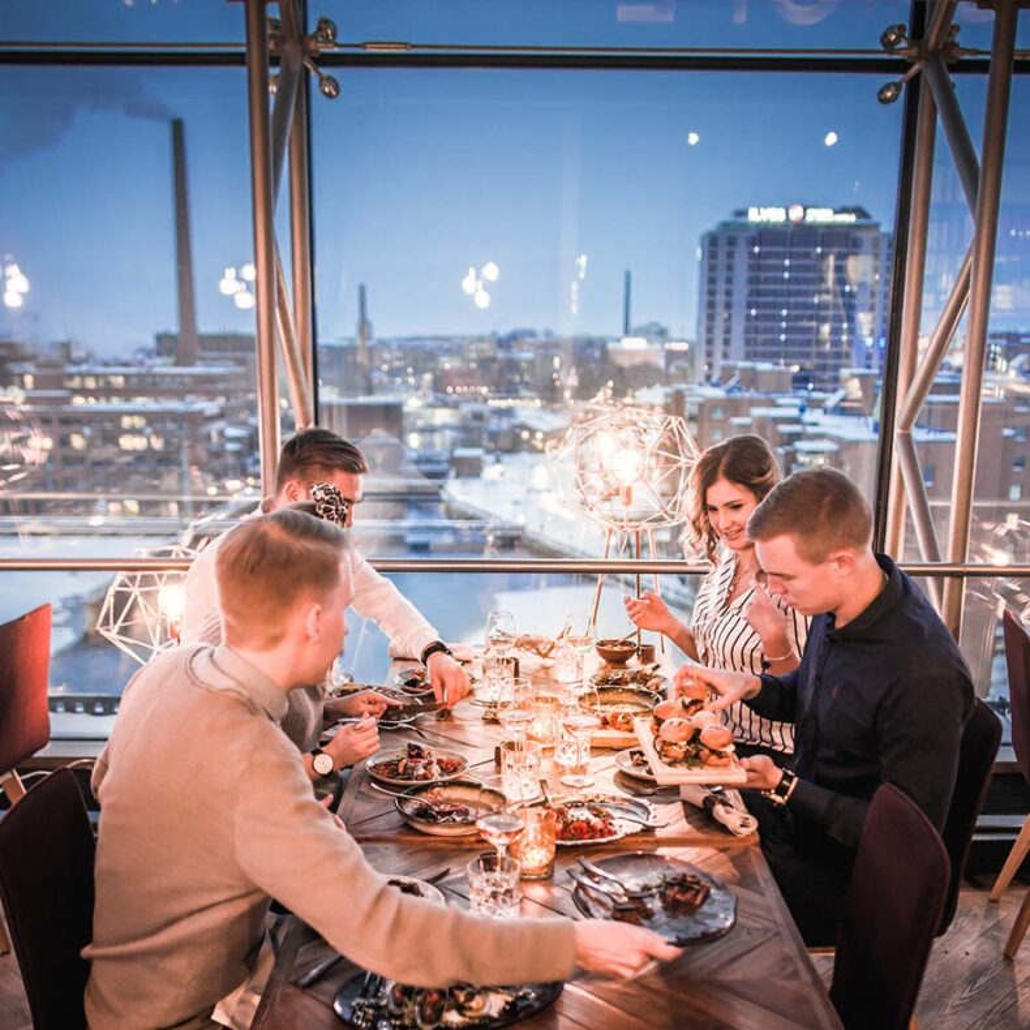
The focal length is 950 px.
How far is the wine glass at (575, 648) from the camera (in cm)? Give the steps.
Opposite edges: (574, 623), (561, 682)
True size: about 15.8 cm
Apparent size = sqrt((574 - 561)^2 + (682 - 623)^2) = 60 px
Distance from the camera = focal length * true size / apparent size = 950 * 15.8 / 60 = 250.2 cm
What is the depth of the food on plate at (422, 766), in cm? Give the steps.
Opposite edges: (371, 759), (463, 771)
True size: about 19.3 cm
Apparent size = sqrt((463 - 371)^2 + (771 - 759)^2) = 93 px
Distance from the camera = focal length * true size / apparent size = 950 * 19.3 / 93 = 197.2 cm
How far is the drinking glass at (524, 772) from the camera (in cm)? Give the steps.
Opposite edges: (519, 740), (522, 805)
True size: about 12.2 cm
Apparent size = sqrt((522 - 519)^2 + (805 - 740)^2) = 65 px
Distance from the camera = focal length * true size / apparent size = 950 * 12.2 / 65 = 178.3 cm
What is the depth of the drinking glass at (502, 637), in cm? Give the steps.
Opposite edges: (498, 610), (497, 657)
True size: about 12.5 cm
Apparent size = sqrt((498 - 497)^2 + (657 - 610)^2) = 47 px
Distance from the camera = focal length * true size / apparent size = 950 * 12.5 / 47 = 252.7 cm
